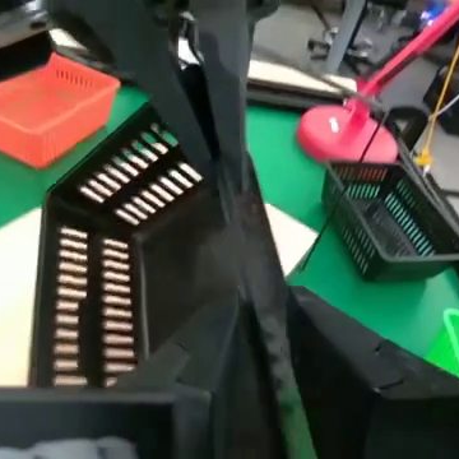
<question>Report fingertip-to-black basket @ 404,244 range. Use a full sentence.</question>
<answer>The gap between the jaw tips and the black basket @ 404,244 is about 16.4 inches.</answer>
